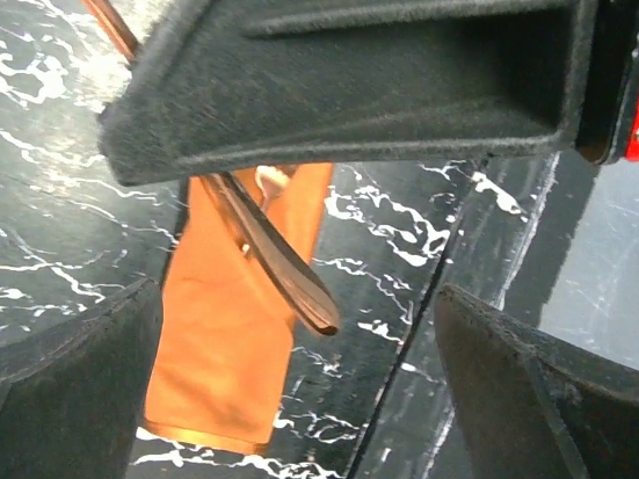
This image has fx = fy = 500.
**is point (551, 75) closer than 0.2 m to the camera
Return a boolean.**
True

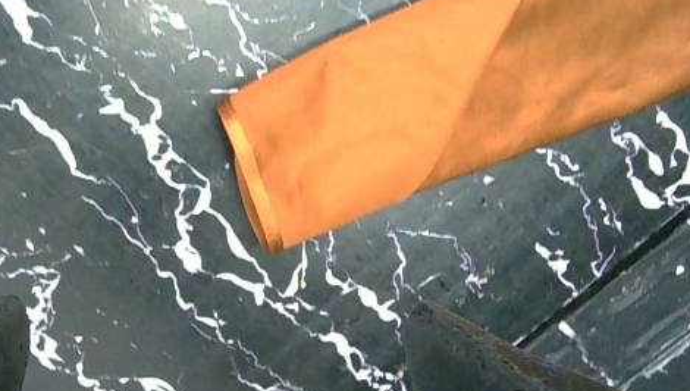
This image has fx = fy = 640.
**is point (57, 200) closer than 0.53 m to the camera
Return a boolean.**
True

